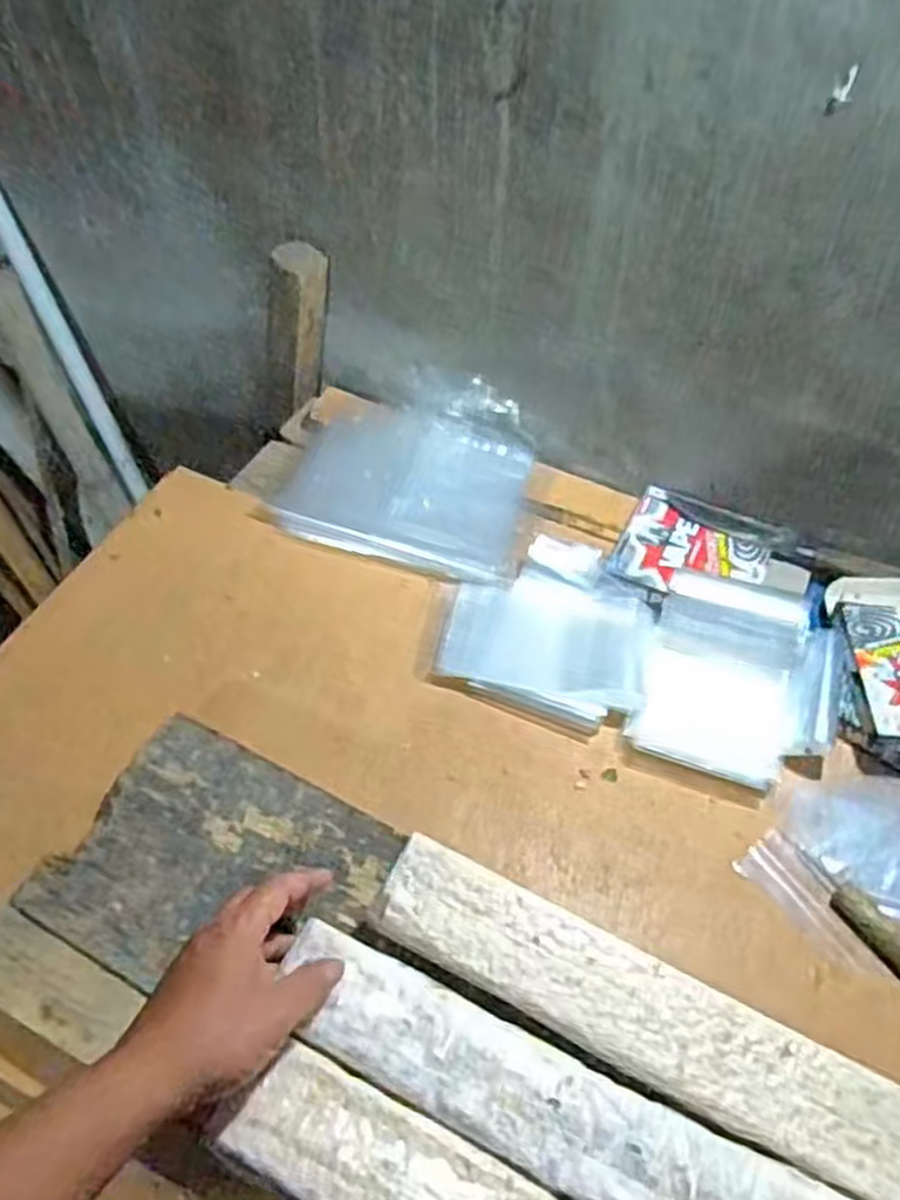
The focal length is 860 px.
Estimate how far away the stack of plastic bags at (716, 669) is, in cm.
76.3
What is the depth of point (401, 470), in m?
0.884
